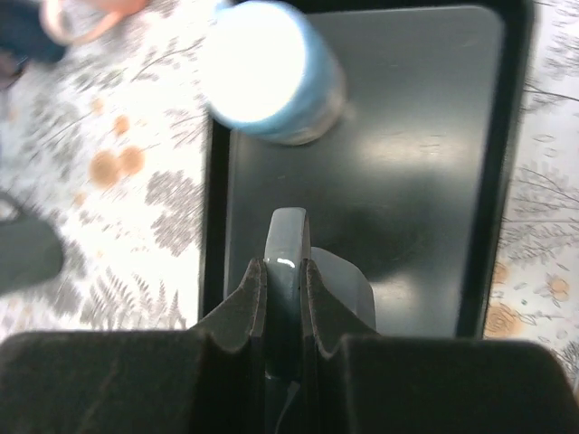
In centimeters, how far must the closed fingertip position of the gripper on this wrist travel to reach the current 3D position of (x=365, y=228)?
16.4

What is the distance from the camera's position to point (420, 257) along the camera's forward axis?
0.287 m

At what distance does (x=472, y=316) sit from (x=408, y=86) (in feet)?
0.600

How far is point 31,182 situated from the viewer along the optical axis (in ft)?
1.406

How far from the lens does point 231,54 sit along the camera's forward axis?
22.4 cm

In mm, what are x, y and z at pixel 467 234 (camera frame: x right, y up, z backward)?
(137, -11, -273)

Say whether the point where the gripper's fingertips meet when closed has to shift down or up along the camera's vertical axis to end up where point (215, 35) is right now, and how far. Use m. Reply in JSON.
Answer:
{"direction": "up", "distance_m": 0.138}

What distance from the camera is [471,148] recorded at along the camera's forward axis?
0.265 metres

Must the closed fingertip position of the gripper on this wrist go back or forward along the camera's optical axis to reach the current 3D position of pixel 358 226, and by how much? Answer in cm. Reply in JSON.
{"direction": "forward", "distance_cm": 15.2}

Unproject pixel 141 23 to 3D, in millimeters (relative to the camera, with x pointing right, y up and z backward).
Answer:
(-147, 195, -348)

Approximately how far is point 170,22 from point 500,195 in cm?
32.6

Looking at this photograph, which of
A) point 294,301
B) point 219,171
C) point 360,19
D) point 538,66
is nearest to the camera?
point 294,301

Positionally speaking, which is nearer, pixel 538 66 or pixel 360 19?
pixel 538 66

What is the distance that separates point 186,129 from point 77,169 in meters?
0.154

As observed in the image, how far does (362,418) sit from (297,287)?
98 mm

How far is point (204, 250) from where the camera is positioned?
32.9 centimetres

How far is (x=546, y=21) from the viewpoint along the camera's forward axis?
0.240 metres

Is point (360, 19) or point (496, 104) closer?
point (496, 104)

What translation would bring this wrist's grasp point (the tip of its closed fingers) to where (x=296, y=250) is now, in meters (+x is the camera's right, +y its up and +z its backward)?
(0.004, 0.007, 0.009)

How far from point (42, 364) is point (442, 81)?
0.296 meters

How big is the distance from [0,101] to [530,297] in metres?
0.594

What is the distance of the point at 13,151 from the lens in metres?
0.432

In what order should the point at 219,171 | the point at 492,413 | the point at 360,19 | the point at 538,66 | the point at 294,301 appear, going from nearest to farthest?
the point at 492,413 < the point at 294,301 < the point at 538,66 < the point at 360,19 < the point at 219,171

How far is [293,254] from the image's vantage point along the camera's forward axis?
13.9 cm

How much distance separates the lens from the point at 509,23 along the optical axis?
0.795ft

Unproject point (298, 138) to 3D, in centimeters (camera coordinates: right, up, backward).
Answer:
(0.6, 6.4, -27.7)
